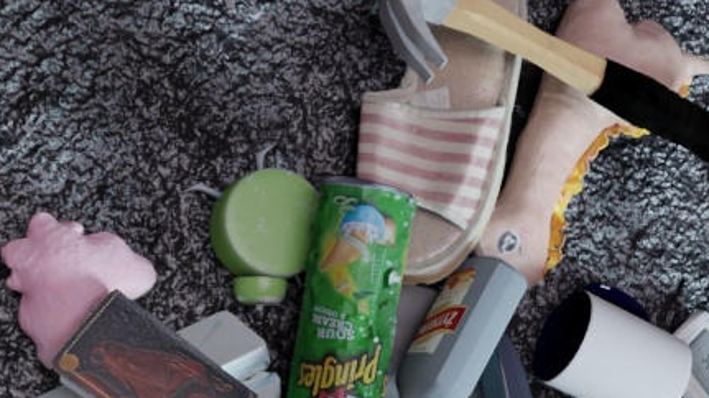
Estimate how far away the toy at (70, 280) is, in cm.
102.9
